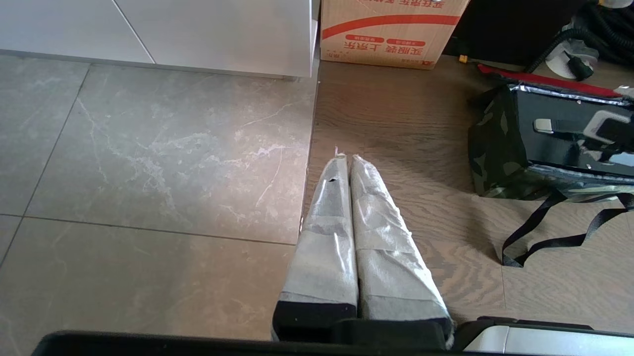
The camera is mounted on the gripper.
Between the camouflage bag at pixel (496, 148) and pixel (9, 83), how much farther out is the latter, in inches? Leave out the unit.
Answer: 6.6
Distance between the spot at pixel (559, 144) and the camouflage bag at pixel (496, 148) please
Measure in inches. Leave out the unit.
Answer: 4.3
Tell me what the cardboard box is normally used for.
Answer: It is normally used for packing, storing or shipping goods.
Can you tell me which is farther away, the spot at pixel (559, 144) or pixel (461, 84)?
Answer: pixel (461, 84)
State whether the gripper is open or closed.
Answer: closed
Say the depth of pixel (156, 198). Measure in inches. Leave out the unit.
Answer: 27.9
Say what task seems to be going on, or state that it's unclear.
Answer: unclear; nothing is being handled
